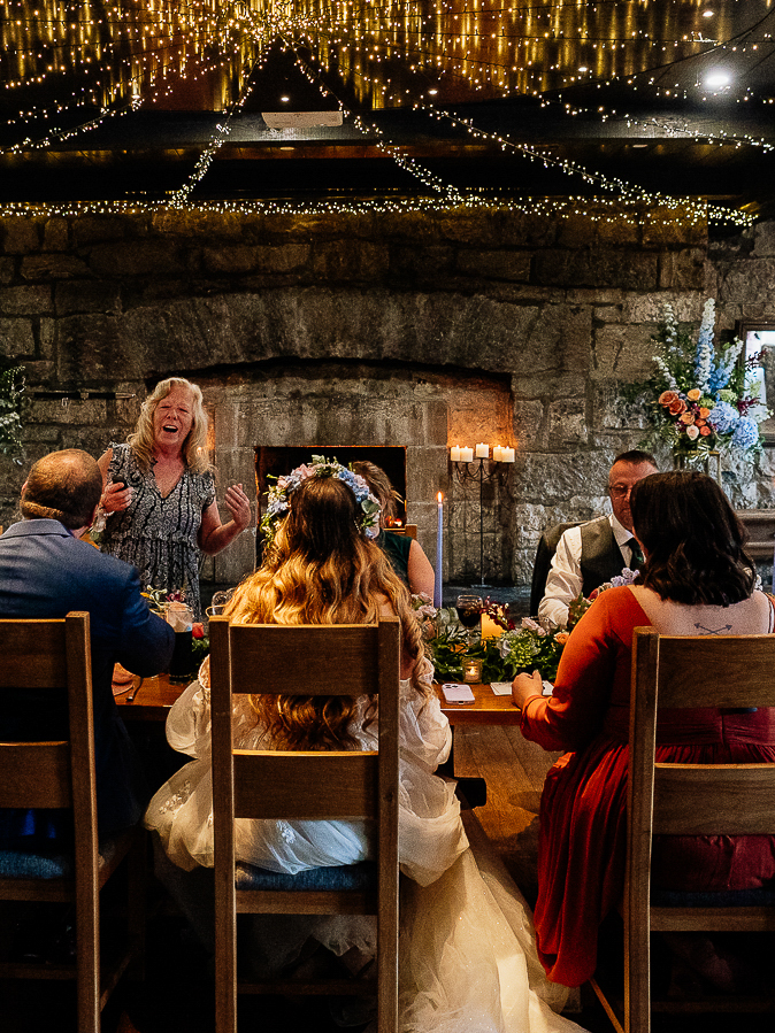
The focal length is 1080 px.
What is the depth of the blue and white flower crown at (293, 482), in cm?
294.1
